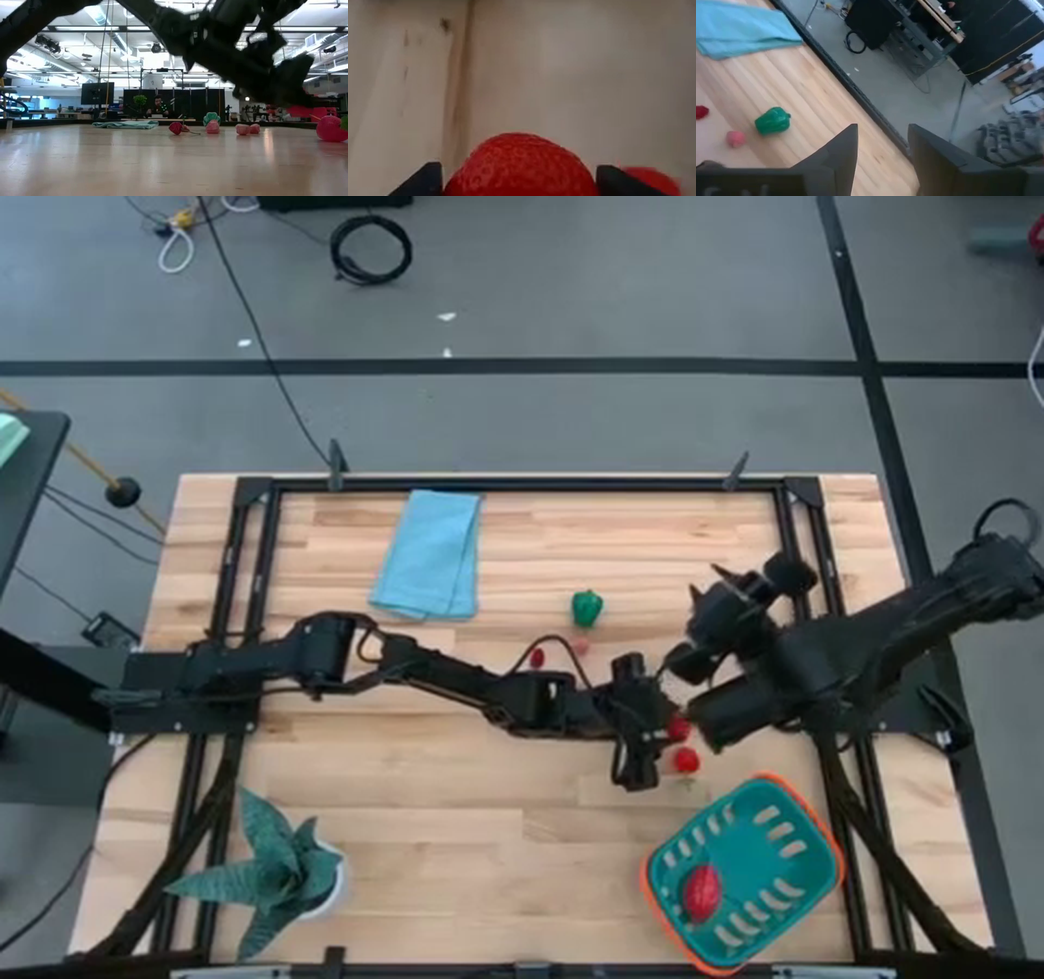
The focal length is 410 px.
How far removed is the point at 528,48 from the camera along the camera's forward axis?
241 mm

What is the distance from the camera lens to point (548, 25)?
255 mm

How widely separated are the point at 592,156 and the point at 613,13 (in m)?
0.11

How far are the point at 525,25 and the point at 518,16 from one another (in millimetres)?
10

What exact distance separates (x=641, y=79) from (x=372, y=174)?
0.475 ft

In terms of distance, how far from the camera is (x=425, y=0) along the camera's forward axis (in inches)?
10.87

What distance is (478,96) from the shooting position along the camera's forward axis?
0.21 metres

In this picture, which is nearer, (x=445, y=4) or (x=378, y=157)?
(x=378, y=157)

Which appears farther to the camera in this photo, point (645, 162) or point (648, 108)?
point (648, 108)

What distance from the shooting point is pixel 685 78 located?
0.22 m

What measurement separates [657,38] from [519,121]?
0.333 feet

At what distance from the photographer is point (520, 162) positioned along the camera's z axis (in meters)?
0.10

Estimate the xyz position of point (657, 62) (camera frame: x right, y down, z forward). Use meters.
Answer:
(0.073, -0.019, 0.231)

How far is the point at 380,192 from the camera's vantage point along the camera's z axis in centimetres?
17.4

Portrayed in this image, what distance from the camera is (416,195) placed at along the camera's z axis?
0.268 ft

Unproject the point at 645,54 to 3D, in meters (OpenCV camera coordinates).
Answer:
(0.068, -0.024, 0.235)

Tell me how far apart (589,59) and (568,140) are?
0.193ft

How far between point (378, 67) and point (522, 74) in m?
0.08

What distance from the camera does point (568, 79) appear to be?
22.2cm

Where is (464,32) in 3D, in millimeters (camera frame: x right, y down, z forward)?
(-37, -41, 253)

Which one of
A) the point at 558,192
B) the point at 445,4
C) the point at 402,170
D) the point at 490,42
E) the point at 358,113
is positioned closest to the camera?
the point at 558,192

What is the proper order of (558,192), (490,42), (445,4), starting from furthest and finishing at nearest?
(445,4) > (490,42) > (558,192)

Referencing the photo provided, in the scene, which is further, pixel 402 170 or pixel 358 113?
pixel 358 113
